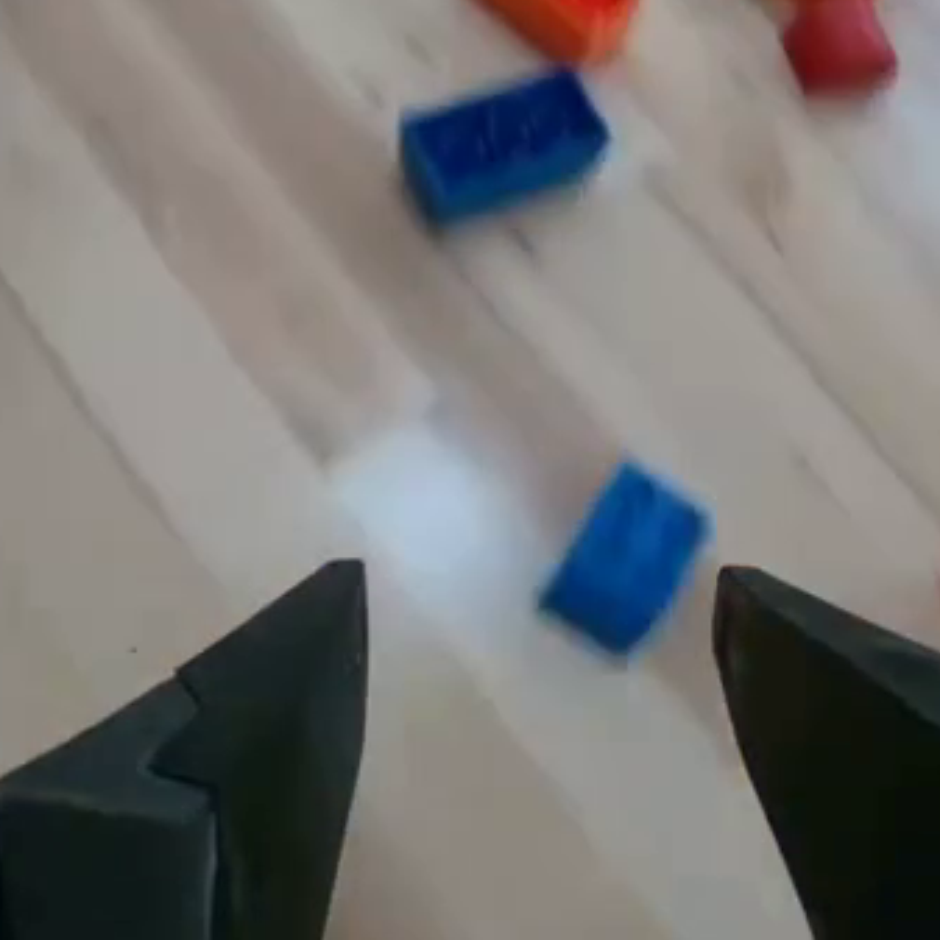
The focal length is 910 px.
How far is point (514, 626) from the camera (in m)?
0.267
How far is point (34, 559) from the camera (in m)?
0.253
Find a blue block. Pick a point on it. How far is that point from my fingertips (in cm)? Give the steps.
Where the fingertips would meet: at (554, 600), depth ≈ 10.9 cm
Blue block: at (509, 143), depth ≈ 29.6 cm
Ahead = object depth - fingertip depth = 29.6 - 10.9 = 18.7 cm
Right of the fingertips ≈ 0.3 cm
Down from the fingertips ≈ -11.8 cm
Total distance = sqrt(ahead^2 + right^2 + down^2) = sqrt(18.7^2 + 0.3^2 + (-11.8)^2) = 22.1 cm
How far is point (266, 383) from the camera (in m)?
0.279
